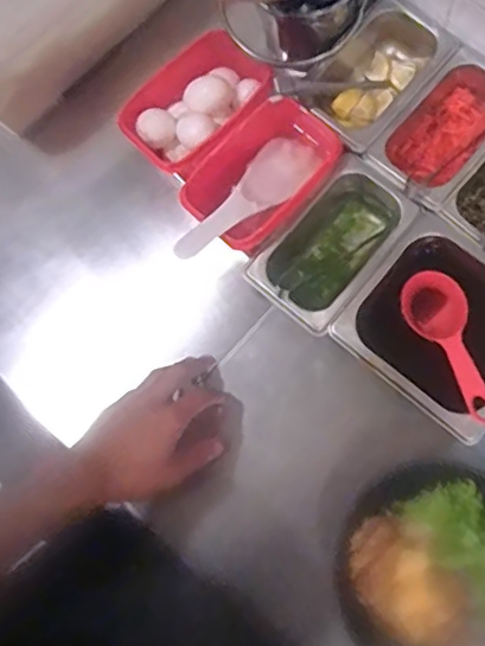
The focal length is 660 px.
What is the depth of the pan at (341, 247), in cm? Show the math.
Opposite edges: (384, 176), (278, 308)
Actual size ≈ 17.9 cm
Size in the image = √((384 - 278)² + (308 - 176)²) = 169 px
Distance from the camera = focal length × actual size / size in the image = 660 × 17.9 / 169 = 69.9 cm
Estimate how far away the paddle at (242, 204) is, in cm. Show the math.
Opposite edges: (299, 139), (183, 260)
Actual size ≈ 17.6 cm
Size in the image = √((299 - 183)² + (260 - 139)²) = 168 px
Distance from the camera = focal length × actual size / size in the image = 660 × 17.6 / 168 = 69.1 cm
